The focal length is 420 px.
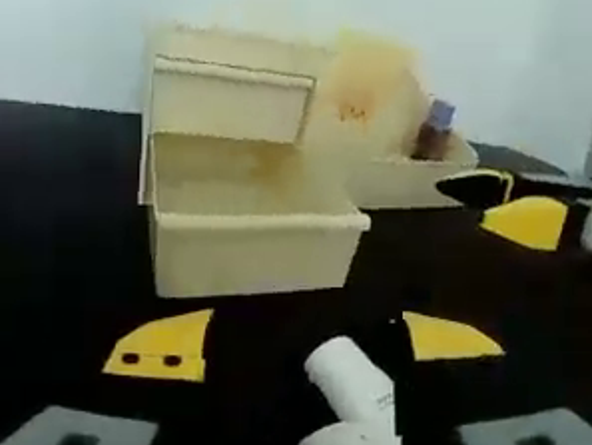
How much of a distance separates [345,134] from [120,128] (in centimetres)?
27.7

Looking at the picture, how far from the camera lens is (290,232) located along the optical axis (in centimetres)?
24.4

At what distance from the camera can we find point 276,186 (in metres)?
0.28

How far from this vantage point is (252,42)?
29.5 cm

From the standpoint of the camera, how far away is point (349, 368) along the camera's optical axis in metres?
0.18

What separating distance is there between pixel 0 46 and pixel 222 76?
0.40 m

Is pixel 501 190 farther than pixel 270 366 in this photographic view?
Yes

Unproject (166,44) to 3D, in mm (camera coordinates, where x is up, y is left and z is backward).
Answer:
(124, 96, -274)

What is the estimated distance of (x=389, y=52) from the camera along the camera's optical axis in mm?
435

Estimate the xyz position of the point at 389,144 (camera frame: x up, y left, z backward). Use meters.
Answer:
(0.086, -0.105, -0.459)

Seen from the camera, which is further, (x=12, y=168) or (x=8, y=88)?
(x=8, y=88)

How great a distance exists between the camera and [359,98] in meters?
0.44

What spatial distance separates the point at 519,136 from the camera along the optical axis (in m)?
0.80

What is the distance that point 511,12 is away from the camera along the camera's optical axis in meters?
0.66

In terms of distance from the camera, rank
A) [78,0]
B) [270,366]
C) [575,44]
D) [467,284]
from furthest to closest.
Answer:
1. [575,44]
2. [78,0]
3. [467,284]
4. [270,366]

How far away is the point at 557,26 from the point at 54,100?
0.91 m

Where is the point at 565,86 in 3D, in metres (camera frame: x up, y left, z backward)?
(0.241, -0.534, -0.678)

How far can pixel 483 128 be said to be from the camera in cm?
76.4

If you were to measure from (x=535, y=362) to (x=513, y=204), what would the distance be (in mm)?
110

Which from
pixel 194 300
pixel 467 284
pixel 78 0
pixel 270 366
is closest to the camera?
pixel 270 366

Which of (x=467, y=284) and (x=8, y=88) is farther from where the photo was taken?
(x=8, y=88)

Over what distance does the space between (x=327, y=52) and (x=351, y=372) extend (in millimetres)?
243

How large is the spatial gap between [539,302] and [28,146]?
0.49m
